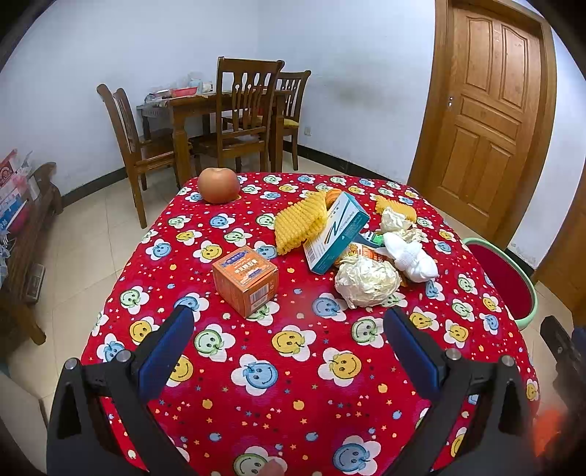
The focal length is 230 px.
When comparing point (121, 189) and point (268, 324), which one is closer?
point (268, 324)

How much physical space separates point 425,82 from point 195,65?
6.823ft

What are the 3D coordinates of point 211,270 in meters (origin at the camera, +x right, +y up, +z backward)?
(-0.095, -0.033, -0.257)

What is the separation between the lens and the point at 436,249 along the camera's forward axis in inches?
12.14

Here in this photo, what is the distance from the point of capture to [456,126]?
1.220 metres

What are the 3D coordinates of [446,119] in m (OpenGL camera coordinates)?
(1.227, 0.968, -1.257)

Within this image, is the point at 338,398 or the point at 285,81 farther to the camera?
the point at 285,81

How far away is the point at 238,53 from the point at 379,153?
1.928 m

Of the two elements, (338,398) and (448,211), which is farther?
(448,211)

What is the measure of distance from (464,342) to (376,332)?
4.65 inches

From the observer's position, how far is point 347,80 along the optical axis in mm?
1506

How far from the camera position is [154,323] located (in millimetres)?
187

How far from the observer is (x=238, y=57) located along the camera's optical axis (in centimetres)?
185.4

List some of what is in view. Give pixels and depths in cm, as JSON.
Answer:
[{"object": "crumpled paper ball", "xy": [366, 280], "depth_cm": 19.9}, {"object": "apple", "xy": [219, 185], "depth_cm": 35.9}, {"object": "dining table", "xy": [196, 106], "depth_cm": 93.1}, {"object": "teal-and-white box", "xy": [337, 233], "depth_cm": 23.5}, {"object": "red smiley tablecloth", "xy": [293, 366], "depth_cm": 17.2}, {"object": "orange box", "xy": [244, 280], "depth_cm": 19.2}]

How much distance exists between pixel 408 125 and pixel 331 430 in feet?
5.985

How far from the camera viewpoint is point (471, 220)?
4.656 ft

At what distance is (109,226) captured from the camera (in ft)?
4.025

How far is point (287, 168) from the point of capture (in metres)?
1.977
